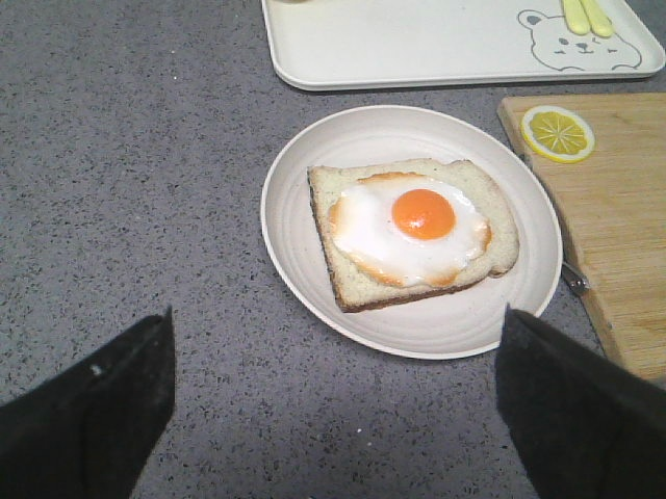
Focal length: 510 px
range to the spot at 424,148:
38.9 centimeters
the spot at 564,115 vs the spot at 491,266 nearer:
the spot at 491,266
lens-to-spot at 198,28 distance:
45.0 centimeters
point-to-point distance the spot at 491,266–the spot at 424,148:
10.9 centimeters
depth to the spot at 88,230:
32.8 centimeters
